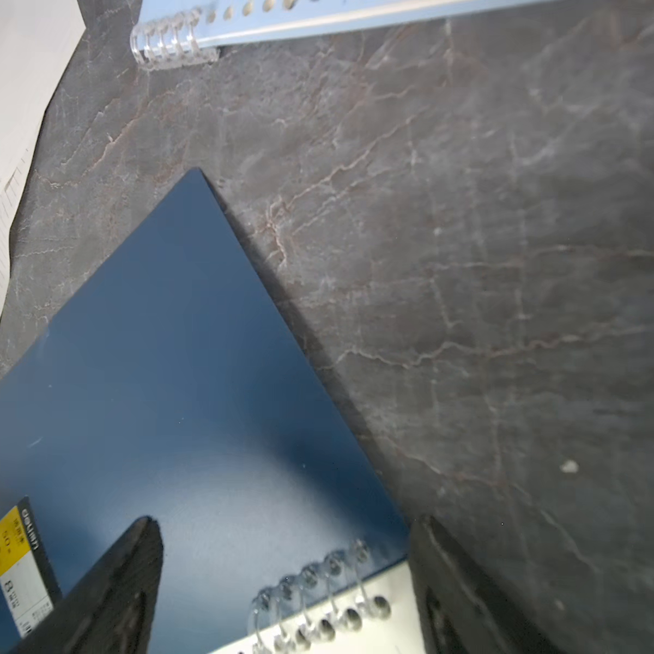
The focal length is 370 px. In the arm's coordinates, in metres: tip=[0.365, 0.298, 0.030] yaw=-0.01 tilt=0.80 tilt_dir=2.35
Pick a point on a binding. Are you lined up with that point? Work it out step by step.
Binding: at (316, 589)
Spot straight below the gripper: (322, 510)
Gap right in the image ≈ -0.002 m
Gap up in the image ≈ -0.022 m
Image right, in the arm's axes = (cos(yaw), sin(yaw)) = (cos(-0.01), sin(-0.01)) = (1.000, -0.010)
Image up, in the arm's axes = (-sin(yaw), cos(yaw)) = (0.010, 1.000)
Move = gap right * image right + gap up * image up = -0.002 * (1.000, -0.010) + (-0.022) * (0.010, 1.000) = (-0.002, -0.022) m
New position = tip + move = (0.365, 0.298) + (-0.002, -0.022) = (0.363, 0.276) m
Length of the move = sqrt((-0.002)^2 + (-0.022)^2) = 0.022 m
Lined up (within 0.02 m)? 0.022 >= 0.02, so no
